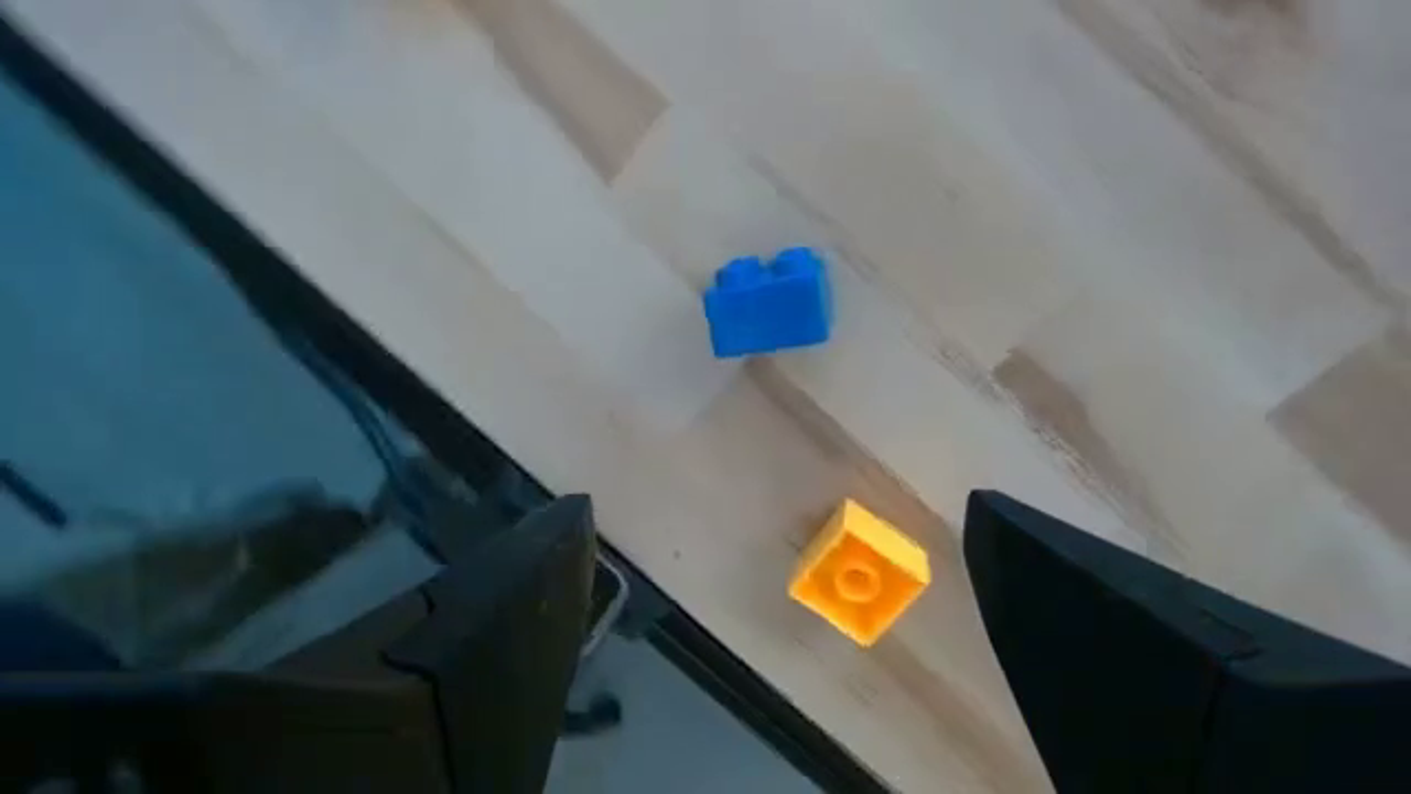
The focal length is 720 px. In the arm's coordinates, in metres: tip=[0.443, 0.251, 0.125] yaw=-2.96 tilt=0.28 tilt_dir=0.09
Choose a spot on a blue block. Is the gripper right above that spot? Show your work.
Blue block: at (772, 303)
Where the gripper would land: (861, 334)
Offset right in the image ~ -0.022 m
Offset up in the image ~ 0.015 m
Image right, in the arm's axes = (cos(yaw), sin(yaw)) = (cos(-2.96), sin(-2.96)) = (-0.984, -0.181)
Image up, in the arm's axes = (-sin(yaw), cos(yaw)) = (0.181, -0.984)
Move = offset right * image right + offset up * image up = -0.022 * (-0.984, -0.181) + 0.015 * (0.181, -0.984) = (0.024, -0.011) m
Goal = tip + move = (0.443, 0.251) + (0.024, -0.011) = (0.467, 0.240) m
Length of the move = sqrt(0.024**2 + (-0.011)**2) = 0.026 m
Lined up (within 0.02 m)? 0.026 >= 0.02, so no
